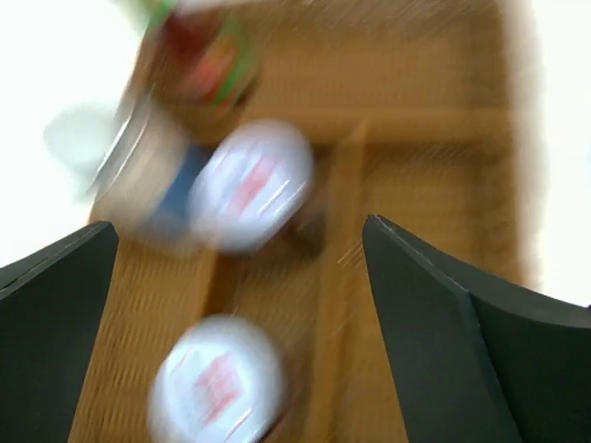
Figure out the distance from the fingertips to the white-lidded jar at column 219, row 384. I need it in centimeters. Roughly is fine.
Answer:
11 centimetres
right shift needed to reach the wicker tray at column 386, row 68?
Answer:
yes
Along the gripper's pointing direction, how far is the fingertip plane from the wicker tray in centimeters? Roughly is fine.
Answer:
21 centimetres
